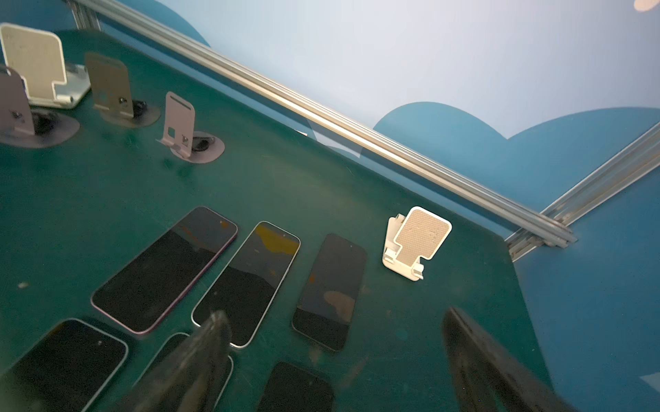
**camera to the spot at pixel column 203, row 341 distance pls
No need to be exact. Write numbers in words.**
Seventy-seven millimetres.

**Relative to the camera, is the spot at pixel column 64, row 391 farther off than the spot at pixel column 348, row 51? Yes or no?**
No.

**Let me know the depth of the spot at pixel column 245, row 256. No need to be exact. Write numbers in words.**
Three hundred thirteen millimetres.

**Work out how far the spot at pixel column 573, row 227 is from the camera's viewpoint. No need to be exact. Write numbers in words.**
Four hundred forty-six millimetres.

